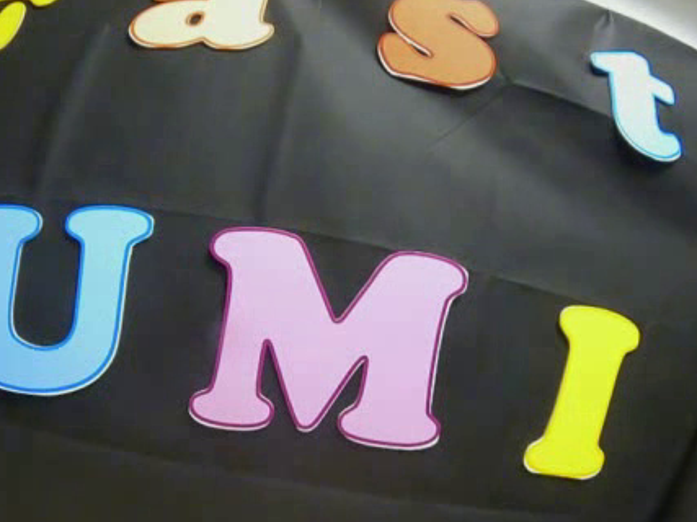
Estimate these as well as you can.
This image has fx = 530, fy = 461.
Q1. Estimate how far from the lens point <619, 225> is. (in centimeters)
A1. 80.7

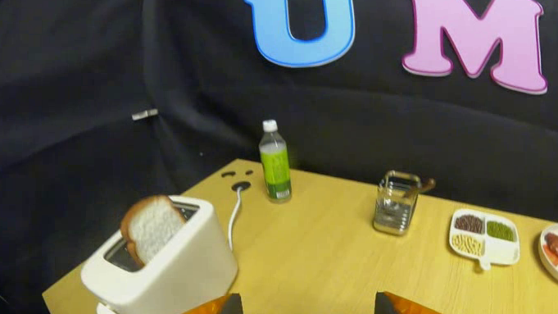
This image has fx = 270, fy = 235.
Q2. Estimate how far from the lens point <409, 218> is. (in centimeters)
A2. 45.6

